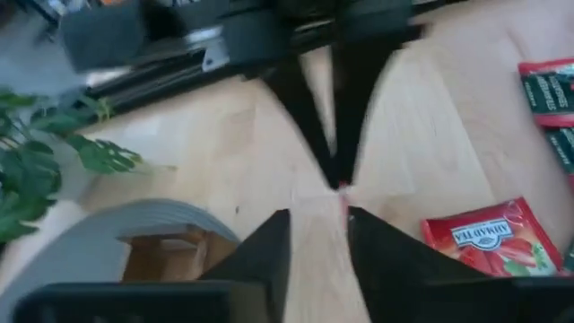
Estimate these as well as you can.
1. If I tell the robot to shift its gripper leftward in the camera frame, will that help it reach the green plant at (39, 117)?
yes
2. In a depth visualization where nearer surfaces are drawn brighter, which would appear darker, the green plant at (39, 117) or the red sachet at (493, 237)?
the green plant
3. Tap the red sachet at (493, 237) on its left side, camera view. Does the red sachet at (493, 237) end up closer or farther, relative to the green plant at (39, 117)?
farther
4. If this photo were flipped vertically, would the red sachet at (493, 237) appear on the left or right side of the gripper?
right
